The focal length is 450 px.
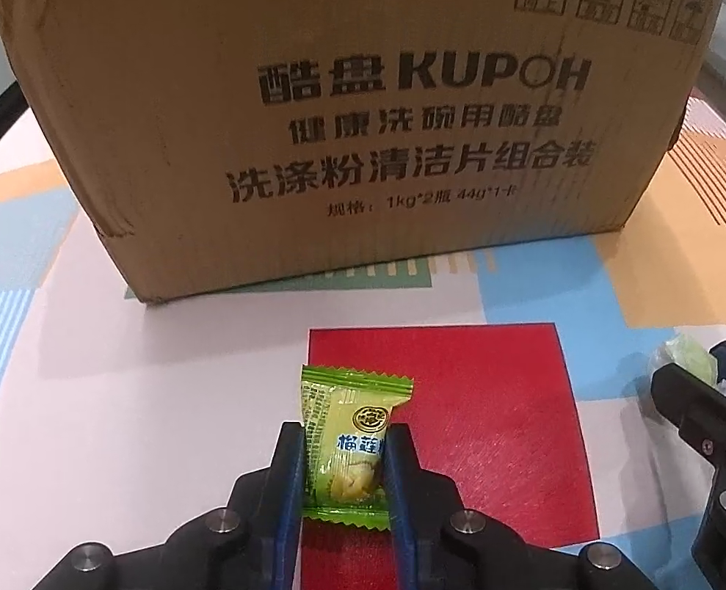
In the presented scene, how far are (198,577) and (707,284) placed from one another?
243 millimetres

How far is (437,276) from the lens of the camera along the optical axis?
0.605 ft

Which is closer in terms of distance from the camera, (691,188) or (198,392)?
(198,392)

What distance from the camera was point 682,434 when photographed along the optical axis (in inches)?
4.28

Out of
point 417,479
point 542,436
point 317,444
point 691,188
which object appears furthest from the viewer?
point 691,188

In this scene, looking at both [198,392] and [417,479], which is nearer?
[417,479]

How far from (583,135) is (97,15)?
15.8 cm

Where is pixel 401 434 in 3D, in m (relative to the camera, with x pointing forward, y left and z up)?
(0.110, -0.010, -0.035)

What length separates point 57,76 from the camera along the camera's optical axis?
89mm

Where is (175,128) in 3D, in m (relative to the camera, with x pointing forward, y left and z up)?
(0.114, 0.052, 0.048)

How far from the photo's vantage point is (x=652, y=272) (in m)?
0.186

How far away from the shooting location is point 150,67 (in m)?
0.097

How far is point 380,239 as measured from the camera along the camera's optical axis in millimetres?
173

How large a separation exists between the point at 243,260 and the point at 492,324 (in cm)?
9.8

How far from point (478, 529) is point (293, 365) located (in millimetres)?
101

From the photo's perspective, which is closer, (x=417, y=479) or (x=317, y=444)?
(x=417, y=479)

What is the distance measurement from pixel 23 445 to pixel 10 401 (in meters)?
0.025

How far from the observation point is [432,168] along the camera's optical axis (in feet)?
0.484

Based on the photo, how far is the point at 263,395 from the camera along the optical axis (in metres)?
0.153

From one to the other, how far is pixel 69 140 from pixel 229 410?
0.104 m

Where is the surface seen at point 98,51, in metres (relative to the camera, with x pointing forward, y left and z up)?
(0.088, 0.066, 0.063)

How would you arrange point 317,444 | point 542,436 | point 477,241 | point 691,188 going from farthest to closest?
1. point 691,188
2. point 477,241
3. point 542,436
4. point 317,444

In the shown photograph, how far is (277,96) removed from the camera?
0.114m
